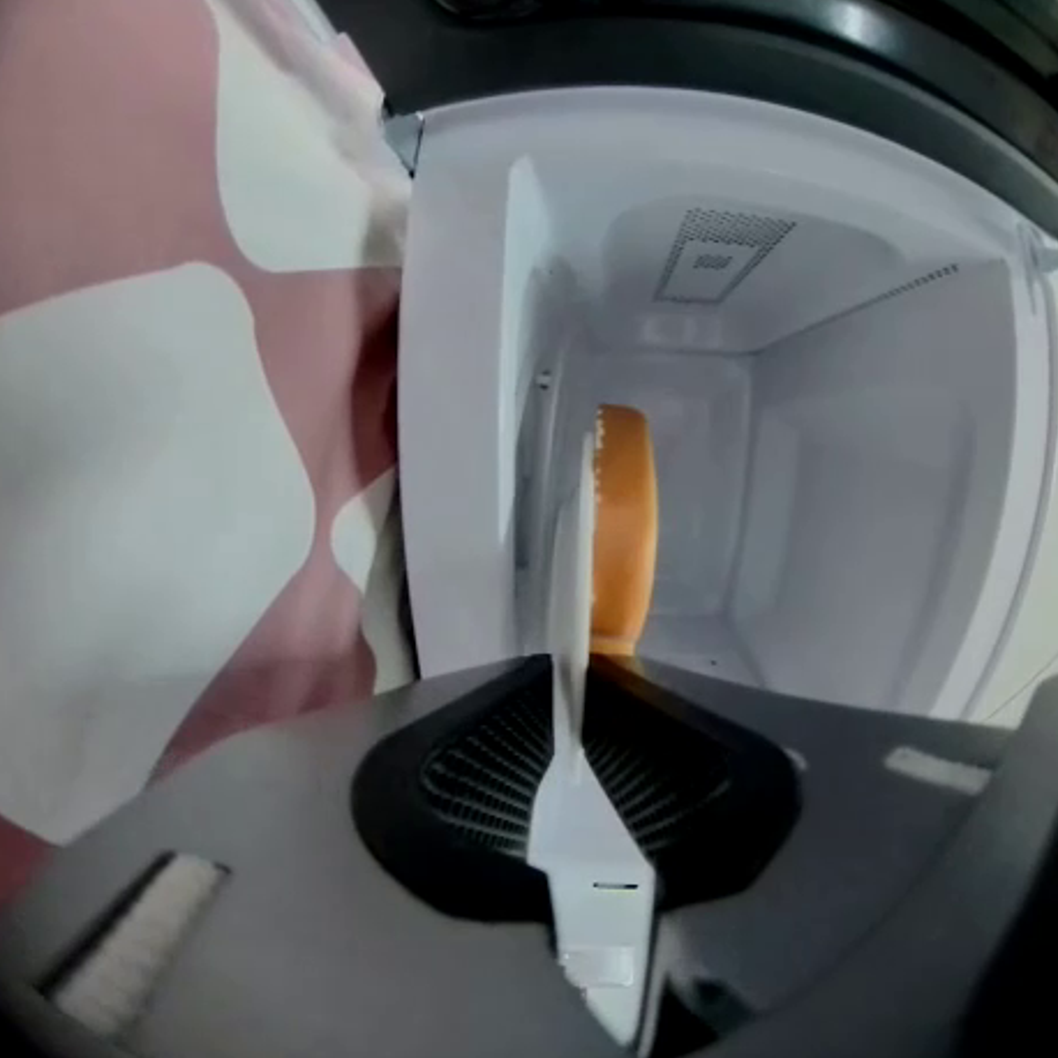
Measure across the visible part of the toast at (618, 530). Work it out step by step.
Real size: about 2.1 cm
Edge pixels: (595, 530), (657, 532)
Size in pixels = sqrt((657 - 595)^2 + (532 - 530)^2) = 62 px
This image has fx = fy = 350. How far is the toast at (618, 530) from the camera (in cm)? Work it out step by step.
Depth = focal length * real size / size in pixels = 350 * 2.1 / 62 = 11.9 cm
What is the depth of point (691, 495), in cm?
33.5
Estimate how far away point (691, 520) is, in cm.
34.0
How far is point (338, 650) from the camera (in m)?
0.08
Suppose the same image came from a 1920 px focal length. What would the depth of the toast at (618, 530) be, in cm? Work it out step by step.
Depth = focal length * real size / size in pixels = 1920 * 2.1 / 62 = 65.0 cm
